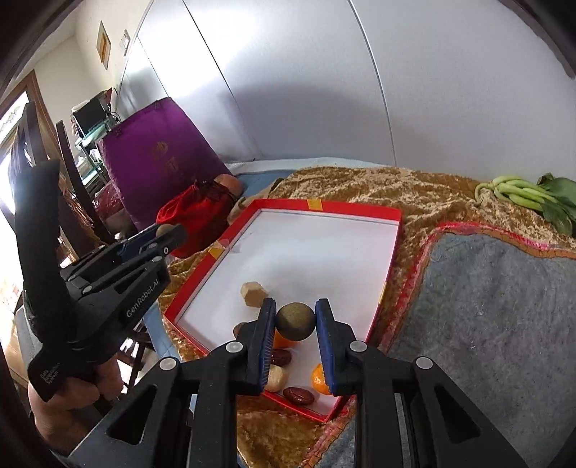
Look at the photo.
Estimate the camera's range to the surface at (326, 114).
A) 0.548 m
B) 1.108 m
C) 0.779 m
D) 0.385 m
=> D) 0.385 m
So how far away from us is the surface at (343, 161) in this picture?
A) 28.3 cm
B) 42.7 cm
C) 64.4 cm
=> B) 42.7 cm
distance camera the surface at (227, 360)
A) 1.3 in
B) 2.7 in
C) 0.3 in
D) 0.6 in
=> B) 2.7 in
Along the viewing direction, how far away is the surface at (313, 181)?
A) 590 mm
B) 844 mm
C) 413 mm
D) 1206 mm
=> C) 413 mm
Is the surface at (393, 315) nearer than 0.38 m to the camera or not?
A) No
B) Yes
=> B) Yes
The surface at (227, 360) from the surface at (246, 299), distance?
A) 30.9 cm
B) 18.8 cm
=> B) 18.8 cm
